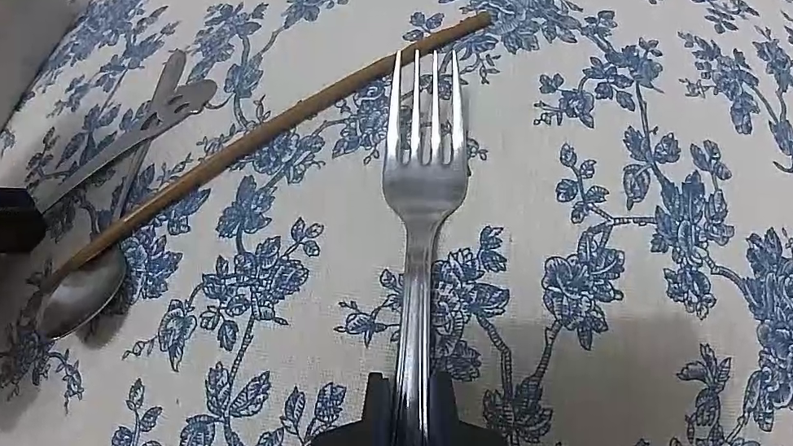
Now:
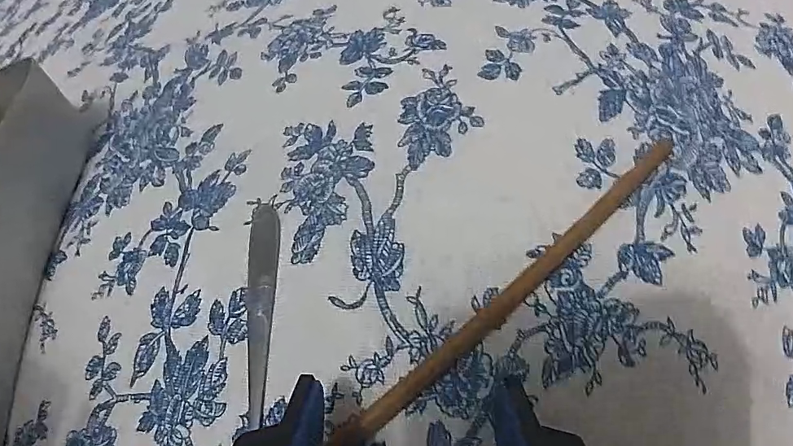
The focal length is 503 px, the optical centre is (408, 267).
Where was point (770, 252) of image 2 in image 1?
[564, 93]
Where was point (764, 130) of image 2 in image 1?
[590, 17]
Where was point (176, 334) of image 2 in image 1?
[96, 132]
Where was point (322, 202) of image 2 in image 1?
[217, 48]
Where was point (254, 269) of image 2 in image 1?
[159, 89]
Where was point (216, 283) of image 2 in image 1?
[132, 99]
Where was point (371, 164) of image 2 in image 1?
[258, 26]
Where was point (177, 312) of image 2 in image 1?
[101, 118]
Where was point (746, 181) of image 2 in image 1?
[557, 46]
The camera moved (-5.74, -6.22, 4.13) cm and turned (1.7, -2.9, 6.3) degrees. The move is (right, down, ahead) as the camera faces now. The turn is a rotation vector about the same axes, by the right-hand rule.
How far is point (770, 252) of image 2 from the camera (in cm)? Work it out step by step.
Match in image 1: (564, 93)
Lens distortion: too large to triangulate
Depth: about 13.2 cm
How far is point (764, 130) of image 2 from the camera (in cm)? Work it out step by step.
Match in image 1: (590, 17)
Lens distortion: too large to triangulate
Depth: about 15.2 cm
